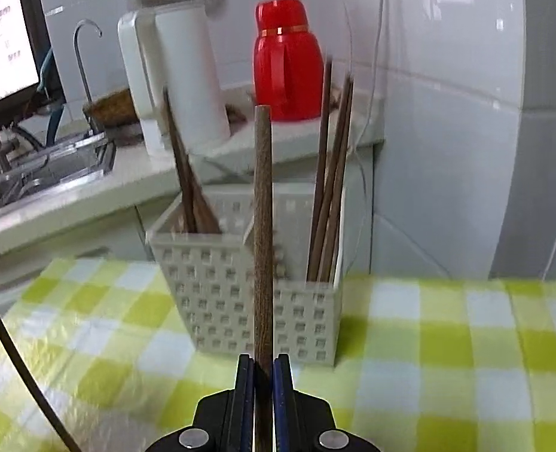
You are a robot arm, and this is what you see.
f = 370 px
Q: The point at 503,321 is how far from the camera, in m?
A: approximately 0.34 metres
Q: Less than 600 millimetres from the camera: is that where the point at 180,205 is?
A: yes
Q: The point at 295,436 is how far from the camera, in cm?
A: approximately 7 centimetres
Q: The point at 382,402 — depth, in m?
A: approximately 0.28 metres
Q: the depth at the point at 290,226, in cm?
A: approximately 33 centimetres
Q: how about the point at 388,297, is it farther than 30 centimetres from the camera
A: yes
